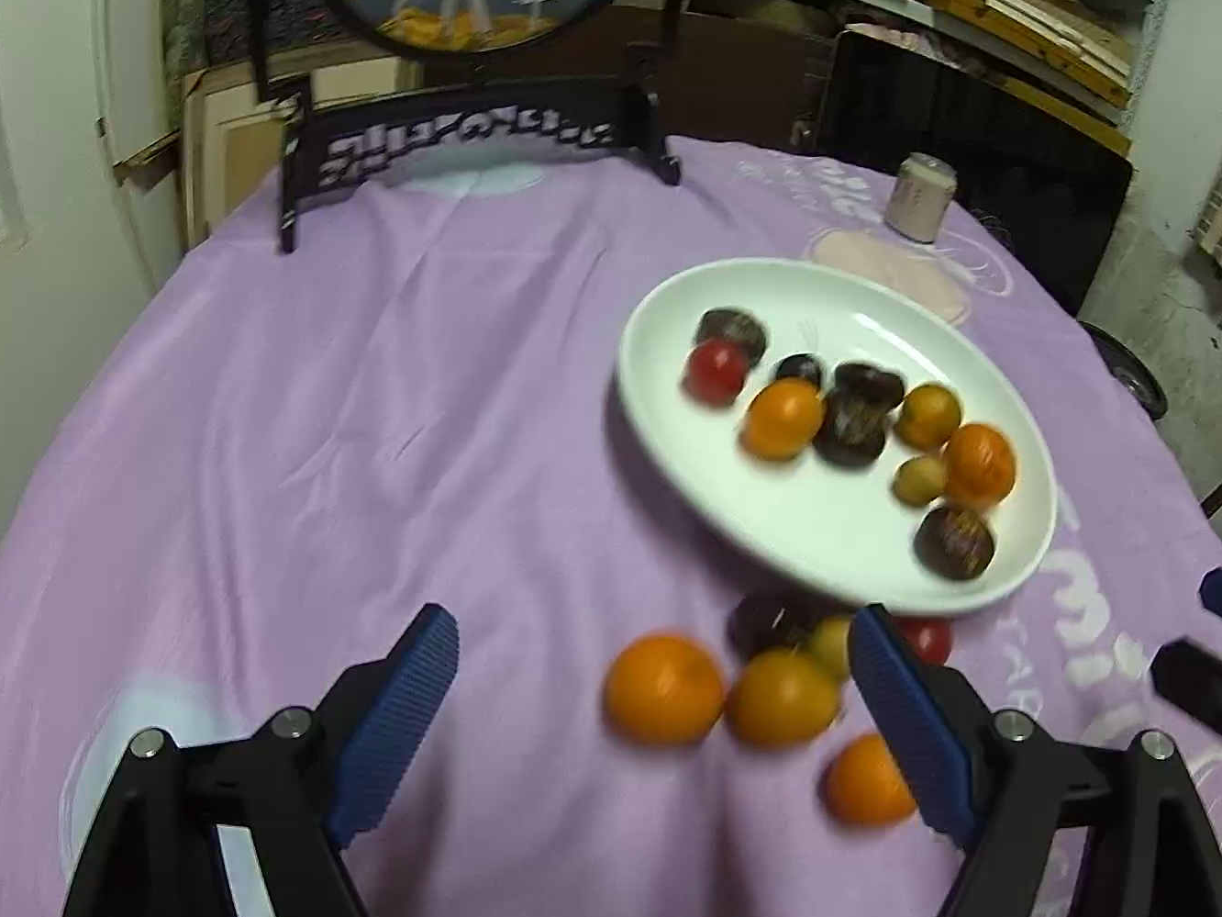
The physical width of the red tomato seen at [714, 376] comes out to 31 mm.
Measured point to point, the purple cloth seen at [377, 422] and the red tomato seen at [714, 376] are 171 mm apart.
